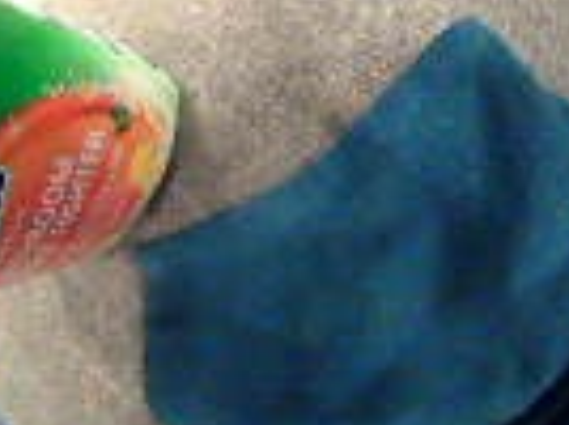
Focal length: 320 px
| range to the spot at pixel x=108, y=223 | 0.107 m |
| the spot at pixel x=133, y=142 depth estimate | 0.093 m |
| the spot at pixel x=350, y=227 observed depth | 0.116 m |
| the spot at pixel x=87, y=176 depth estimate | 0.078 m |
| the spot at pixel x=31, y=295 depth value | 0.164 m |
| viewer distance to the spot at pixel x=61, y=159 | 0.065 m |
